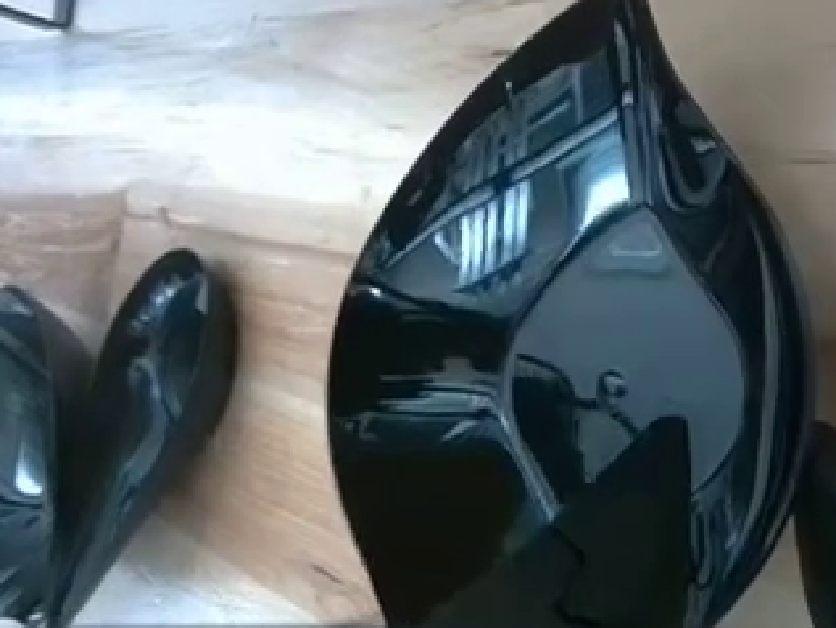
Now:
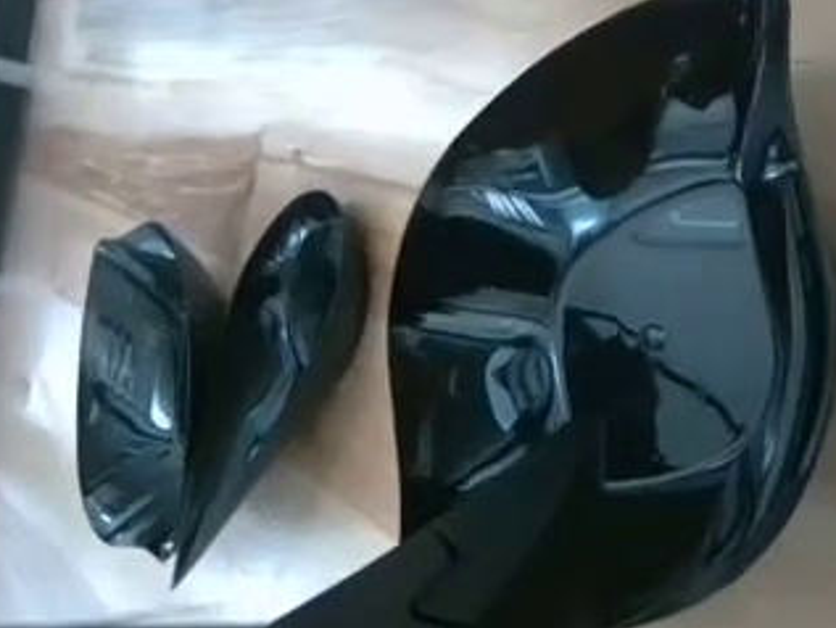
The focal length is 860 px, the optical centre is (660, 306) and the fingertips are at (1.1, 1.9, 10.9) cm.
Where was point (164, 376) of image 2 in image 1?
[30, 440]
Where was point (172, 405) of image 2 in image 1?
[39, 468]
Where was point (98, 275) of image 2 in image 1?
out of view
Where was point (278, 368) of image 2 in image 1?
[148, 425]
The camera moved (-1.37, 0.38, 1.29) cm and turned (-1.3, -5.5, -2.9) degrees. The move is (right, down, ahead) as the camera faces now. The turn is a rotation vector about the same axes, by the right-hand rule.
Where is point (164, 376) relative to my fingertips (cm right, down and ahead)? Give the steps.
In image 1: (30, 440)
Lens distortion: small, but there's too little parallax to triangulate reliably
Depth ≈ 22.0 cm
Right of the camera = (x − centre x) × depth ÷ focal length = (164 − 660) × 22.0 ÷ 860 = -12.7 cm
Down from the camera = (y − centre y) × depth ÷ focal length = (376 − 306) × 22.0 ÷ 860 = 1.8 cm
Offset = (right, down, depth) − fingertips = (-12.7, 1.8, 22.0) − (1.1, 1.9, 10.9) = (-13.8, -0.1, 11.1) cm
If I closed now, would that point be between the fingertips? no
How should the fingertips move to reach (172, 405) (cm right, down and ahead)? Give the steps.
In image 1: (39, 468)
Lens distortion: small, but there's too little parallax to triangulate reliably
Depth ≈ 21.7 cm
Right of the camera = (x − centre x) × depth ÷ focal length = (172 − 660) × 21.7 ÷ 860 = -12.3 cm
Down from the camera = (y − centre y) × depth ÷ focal length = (405 − 306) × 21.7 ÷ 860 = 2.5 cm
Offset = (right, down, depth) − fingertips = (-12.3, 2.5, 21.7) − (1.1, 1.9, 10.9) = (-13.4, 0.6, 10.8) cm
If I closed now, would that point be between the fingertips? no
